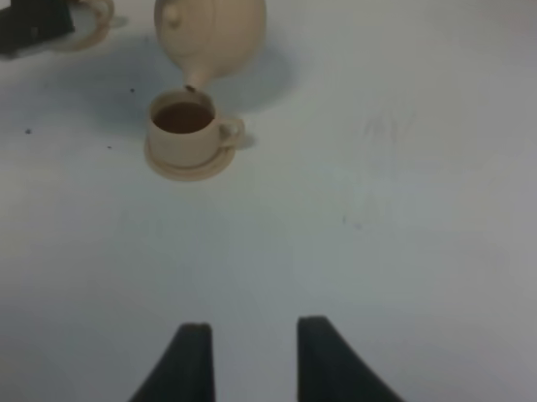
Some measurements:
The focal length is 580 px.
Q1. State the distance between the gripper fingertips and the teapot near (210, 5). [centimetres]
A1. 33.3 cm in a straight line.

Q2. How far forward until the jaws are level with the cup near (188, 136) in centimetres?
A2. About 31.3 cm.

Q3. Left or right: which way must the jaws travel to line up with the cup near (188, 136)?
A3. Easy: left.

